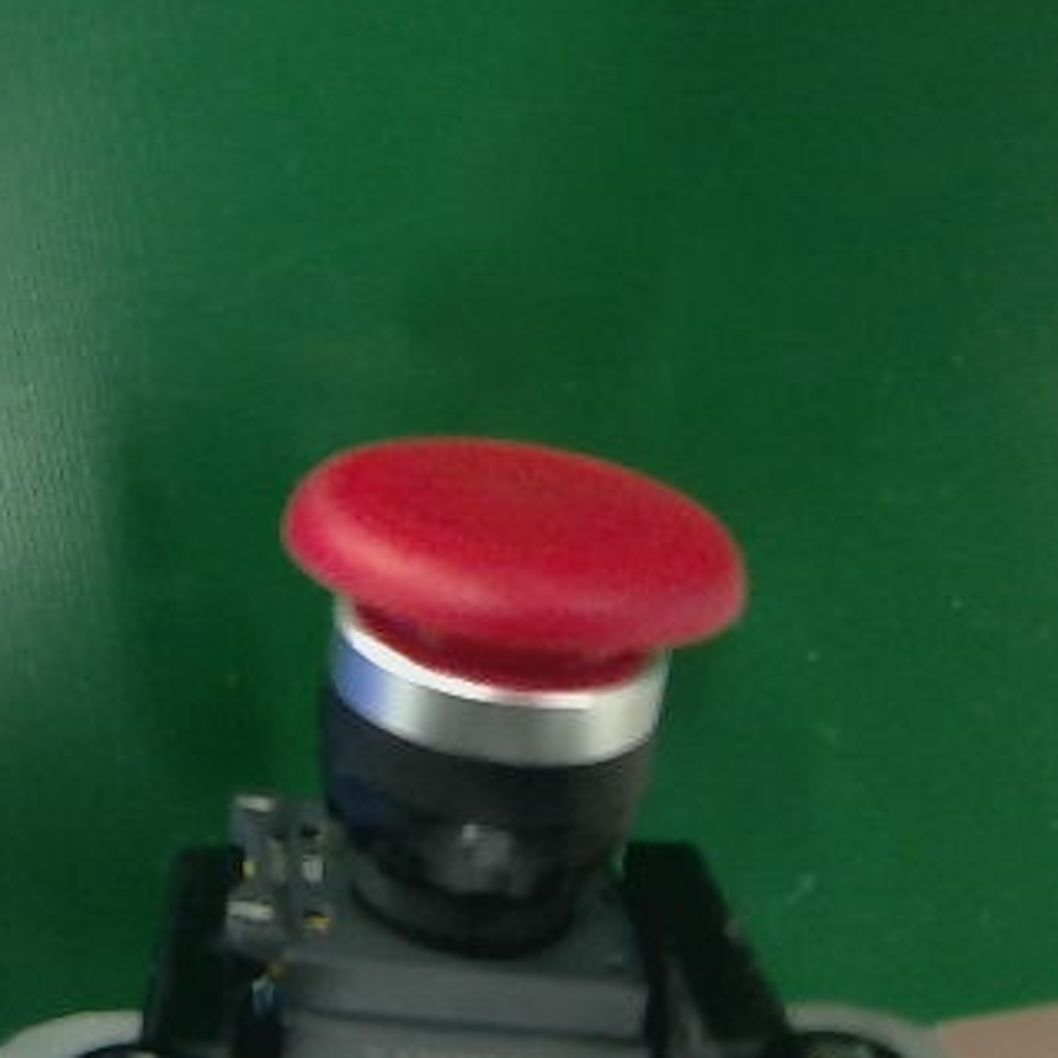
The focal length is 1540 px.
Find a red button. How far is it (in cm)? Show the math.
Pixel: (507, 563)
Edges: (288, 519), (738, 609)
Apparent span = √((738 - 288)² + (609 - 519)²) = 459 px
Actual span ≈ 4.2 cm
Depth = focal length × actual span / apparent span = 1540 × 4.2 / 459 = 14.1 cm
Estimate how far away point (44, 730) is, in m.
0.180
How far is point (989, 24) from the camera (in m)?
0.173
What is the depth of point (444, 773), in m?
0.135
